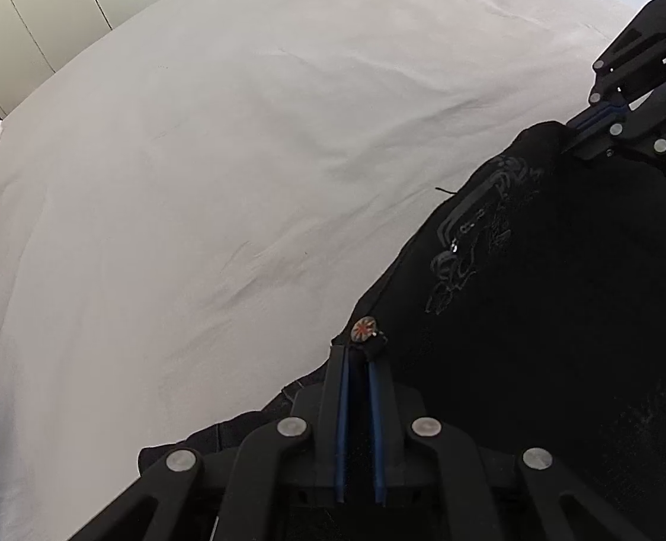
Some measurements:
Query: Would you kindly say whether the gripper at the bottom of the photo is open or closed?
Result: Nearly closed
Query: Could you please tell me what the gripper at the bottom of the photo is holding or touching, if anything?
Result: Black fabric, near a round button
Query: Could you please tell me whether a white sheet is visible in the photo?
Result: Yes, it is
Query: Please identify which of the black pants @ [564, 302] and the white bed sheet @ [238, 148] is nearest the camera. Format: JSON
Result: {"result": "black pants"}
